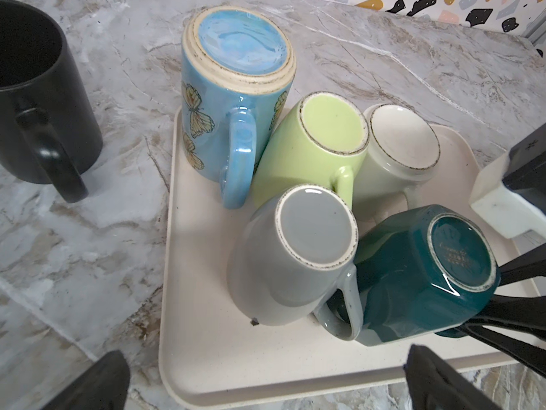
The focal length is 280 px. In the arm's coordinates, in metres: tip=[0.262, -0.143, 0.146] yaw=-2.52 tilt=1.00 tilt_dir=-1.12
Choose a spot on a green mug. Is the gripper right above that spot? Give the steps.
Green mug: pixel (306, 149)
Where the gripper would land: (223, 368)
Gap right in the image ≈ 0.036 m
Gap up in the image ≈ 0.121 m
Image right, in the arm's axes = (cos(yaw), sin(yaw)) = (cos(-2.52), sin(-2.52)) = (-0.813, -0.582)
Image up, in the arm's axes = (-sin(yaw), cos(yaw)) = (0.582, -0.813)
Move = gap right * image right + gap up * image up = 0.036 * (-0.813, -0.582) + 0.121 * (0.582, -0.813) = (0.041, -0.119) m
New position = tip + move = (0.262, -0.143) + (0.041, -0.119) = (0.303, -0.262) m
Length of the move = sqrt(0.041^2 + (-0.119)^2) = 0.126 m
Lined up (within 0.02 m)? 0.126 >= 0.02, so no
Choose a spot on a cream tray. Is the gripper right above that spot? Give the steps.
Cream tray: pixel (219, 355)
Where the gripper would land: (223, 368)
Gap right in the image ≈ -0.003 m
Gap up in the image ≈ 0.007 m
Image right, in the arm's axes = (cos(yaw), sin(yaw)) = (cos(-2.52), sin(-2.52)) = (-0.813, -0.582)
Image up, in the arm's axes = (-sin(yaw), cos(yaw)) = (0.582, -0.813)
Move = gap right * image right + gap up * image up = -0.003 * (-0.813, -0.582) + 0.007 * (0.582, -0.813) = (0.007, -0.004) m
New position = tip + move = (0.262, -0.143) + (0.007, -0.004) = (0.269, -0.147) m
Length of the move = sqrt(0.007^2 + (-0.004)^2) = 0.008 m
Lined up (within 0.02 m)? 0.008 < 0.02, so yes
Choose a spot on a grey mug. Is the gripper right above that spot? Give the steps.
Grey mug: pixel (290, 259)
Where the gripper would land: (223, 368)
Gap right in the image ≈ 0.020 m
Gap up in the image ≈ 0.046 m
Image right, in the arm's axes = (cos(yaw), sin(yaw)) = (cos(-2.52), sin(-2.52)) = (-0.813, -0.582)
Image up, in the arm's axes = (-sin(yaw), cos(yaw)) = (0.582, -0.813)
Move = gap right * image right + gap up * image up = 0.020 * (-0.813, -0.582) + 0.046 * (0.582, -0.813) = (0.011, -0.049) m
New position = tip + move = (0.262, -0.143) + (0.011, -0.049) = (0.273, -0.192) m
Length of the move = sqrt(0.011^2 + (-0.049)^2) = 0.050 m
Lined up (within 0.02 m)? 0.050 >= 0.02, so no
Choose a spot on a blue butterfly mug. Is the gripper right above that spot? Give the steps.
Blue butterfly mug: pixel (233, 115)
Where the gripper would land: (223, 368)
Gap right in the image ≈ -0.015 m (measured in the arm's xy plane; from this camera angle, the point appears right of the landing spot)
Gap up in the image ≈ 0.141 m
Image right, in the arm's axes = (cos(yaw), sin(yaw)) = (cos(-2.52), sin(-2.52)) = (-0.813, -0.582)
Image up, in the arm's axes = (-sin(yaw), cos(yaw)) = (0.582, -0.813)
Move = gap right * image right + gap up * image up = -0.015 * (-0.813, -0.582) + 0.141 * (0.582, -0.813) = (0.094, -0.106) m
New position = tip + move = (0.262, -0.143) + (0.094, -0.106) = (0.356, -0.249) m
Length of the move = sqrt(0.094^2 + (-0.106)^2) = 0.142 m
Lined up (within 0.02 m)? 0.142 >= 0.02, so no
